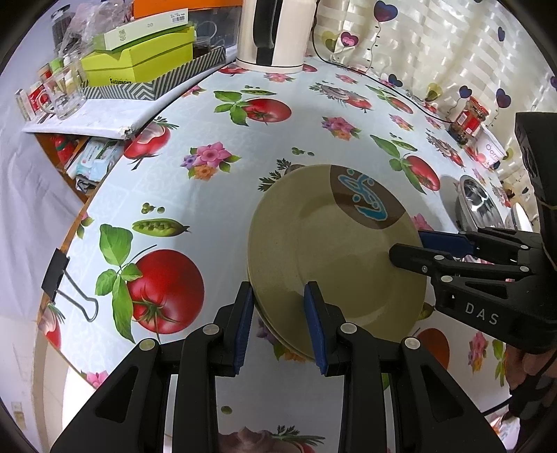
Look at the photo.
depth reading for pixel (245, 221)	17.7 centimeters
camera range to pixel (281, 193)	14.2 centimeters
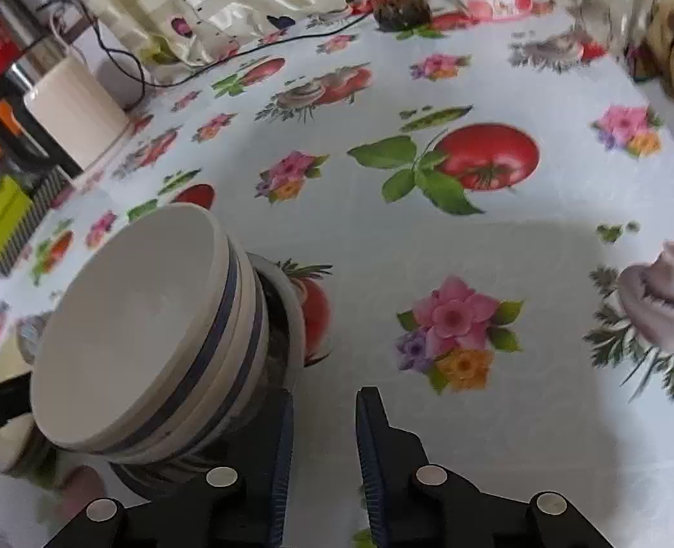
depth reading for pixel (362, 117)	29.7 centimeters
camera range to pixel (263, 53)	50.8 centimeters
